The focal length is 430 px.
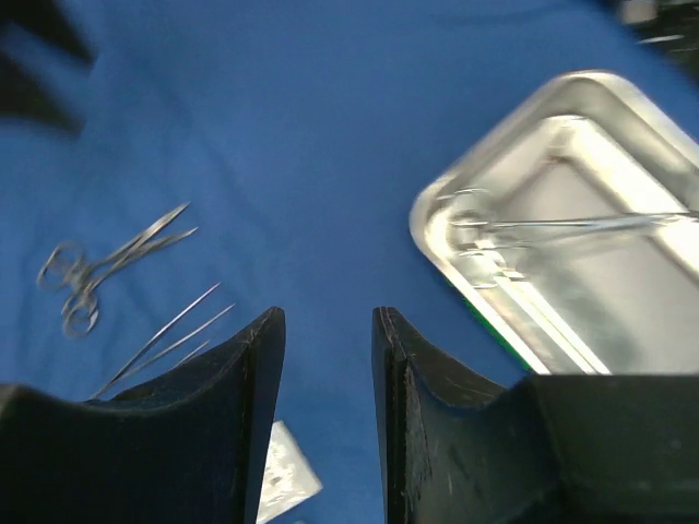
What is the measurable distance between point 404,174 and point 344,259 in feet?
0.253

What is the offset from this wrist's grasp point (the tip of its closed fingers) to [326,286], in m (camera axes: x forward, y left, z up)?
(0.166, 0.010, 0.002)

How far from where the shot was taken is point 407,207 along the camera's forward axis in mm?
314

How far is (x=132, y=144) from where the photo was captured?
354 millimetres

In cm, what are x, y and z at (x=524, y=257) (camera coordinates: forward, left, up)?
(29.9, -12.2, 0.6)

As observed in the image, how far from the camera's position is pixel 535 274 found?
297mm

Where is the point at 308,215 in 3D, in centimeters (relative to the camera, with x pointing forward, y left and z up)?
(32.5, 3.1, 3.8)

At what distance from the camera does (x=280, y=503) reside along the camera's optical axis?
0.967 ft

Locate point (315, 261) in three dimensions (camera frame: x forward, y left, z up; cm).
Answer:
(31.9, 2.6, 0.3)

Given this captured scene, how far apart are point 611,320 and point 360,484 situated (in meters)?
0.203

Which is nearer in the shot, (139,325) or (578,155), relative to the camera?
(578,155)

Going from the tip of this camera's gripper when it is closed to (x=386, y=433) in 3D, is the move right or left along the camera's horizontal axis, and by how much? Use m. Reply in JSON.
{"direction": "right", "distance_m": 0.017}

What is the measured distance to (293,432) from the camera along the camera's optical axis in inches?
12.01

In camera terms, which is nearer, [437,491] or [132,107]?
[437,491]

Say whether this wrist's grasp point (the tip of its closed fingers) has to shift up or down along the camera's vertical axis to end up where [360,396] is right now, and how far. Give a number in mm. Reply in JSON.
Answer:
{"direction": "down", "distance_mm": 75}

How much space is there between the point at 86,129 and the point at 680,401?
434 mm

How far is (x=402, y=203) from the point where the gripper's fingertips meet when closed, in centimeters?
18.4

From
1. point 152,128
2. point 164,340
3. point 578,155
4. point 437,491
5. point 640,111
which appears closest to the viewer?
point 437,491

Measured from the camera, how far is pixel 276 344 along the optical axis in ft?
0.438

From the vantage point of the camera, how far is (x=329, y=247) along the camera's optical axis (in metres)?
0.319

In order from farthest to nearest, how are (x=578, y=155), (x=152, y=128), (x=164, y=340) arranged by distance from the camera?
1. (x=152, y=128)
2. (x=164, y=340)
3. (x=578, y=155)

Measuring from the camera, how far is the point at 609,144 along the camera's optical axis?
0.299 m

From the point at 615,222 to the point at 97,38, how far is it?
445 mm

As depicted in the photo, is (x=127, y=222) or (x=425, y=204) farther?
(x=127, y=222)

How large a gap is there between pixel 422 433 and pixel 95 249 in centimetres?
36.2

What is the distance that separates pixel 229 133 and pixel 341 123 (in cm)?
9.0

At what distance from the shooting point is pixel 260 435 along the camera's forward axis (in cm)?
10.8
